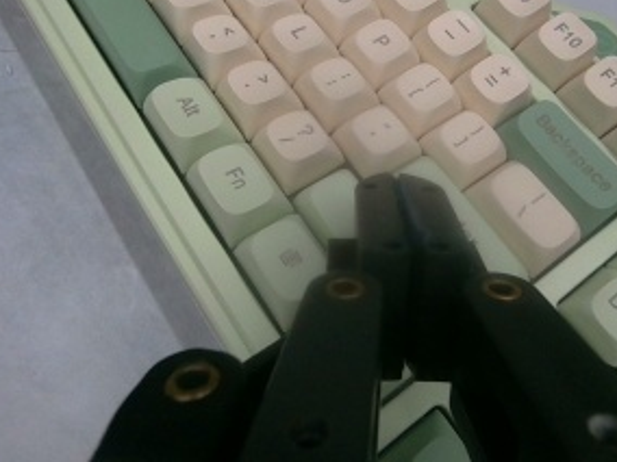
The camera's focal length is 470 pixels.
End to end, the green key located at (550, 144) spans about 3.4 centimeters.
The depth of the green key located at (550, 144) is 12.3 centimeters.
